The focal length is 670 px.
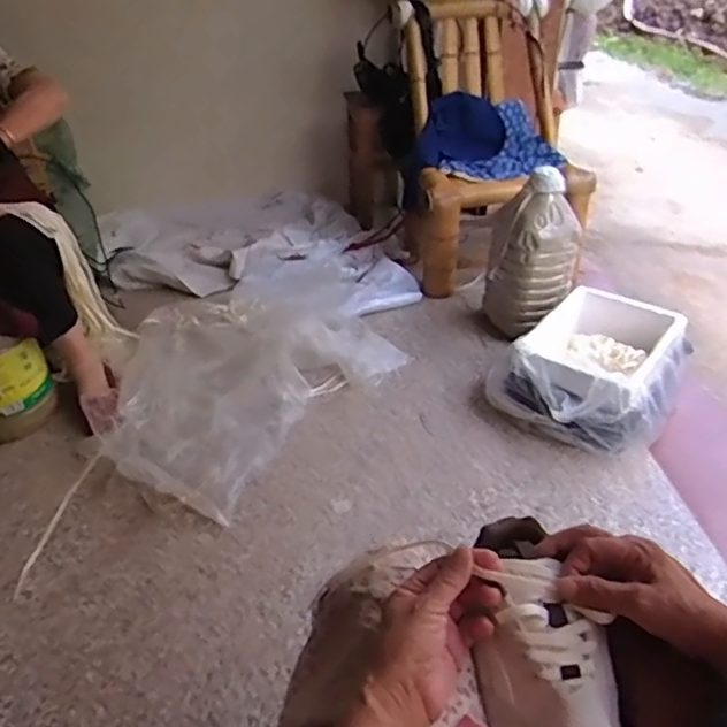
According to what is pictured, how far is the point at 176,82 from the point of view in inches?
89.62

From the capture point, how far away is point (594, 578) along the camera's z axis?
1.706ft

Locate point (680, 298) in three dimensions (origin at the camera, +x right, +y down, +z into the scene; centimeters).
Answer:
(96.9, -19.9, 204.6)

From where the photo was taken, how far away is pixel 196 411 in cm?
145.7

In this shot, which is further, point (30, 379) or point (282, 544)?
point (30, 379)

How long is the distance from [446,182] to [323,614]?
4.758ft

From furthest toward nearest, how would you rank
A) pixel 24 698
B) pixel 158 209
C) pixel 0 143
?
pixel 158 209 → pixel 0 143 → pixel 24 698

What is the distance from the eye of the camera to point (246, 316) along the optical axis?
1.712 metres

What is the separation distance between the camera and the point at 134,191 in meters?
2.364

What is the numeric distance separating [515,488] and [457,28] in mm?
1362

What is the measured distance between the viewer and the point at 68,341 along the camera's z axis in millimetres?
1392

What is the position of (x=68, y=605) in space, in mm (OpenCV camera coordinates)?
(-462, 379, 1048)

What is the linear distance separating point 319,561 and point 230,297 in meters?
0.850

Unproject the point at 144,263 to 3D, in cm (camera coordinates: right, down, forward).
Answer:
(-62.7, -28.5, 191.5)

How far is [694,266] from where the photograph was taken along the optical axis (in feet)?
7.475

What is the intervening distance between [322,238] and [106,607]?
1.311 meters

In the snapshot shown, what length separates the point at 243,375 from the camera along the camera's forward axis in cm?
147.7

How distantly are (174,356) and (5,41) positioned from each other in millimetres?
1358

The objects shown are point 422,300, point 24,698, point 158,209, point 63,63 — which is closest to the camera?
point 24,698

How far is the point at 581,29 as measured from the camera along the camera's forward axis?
2.373m

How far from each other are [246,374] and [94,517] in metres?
0.436

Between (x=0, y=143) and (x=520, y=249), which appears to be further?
(x=520, y=249)

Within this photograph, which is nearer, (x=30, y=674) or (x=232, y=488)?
(x=30, y=674)
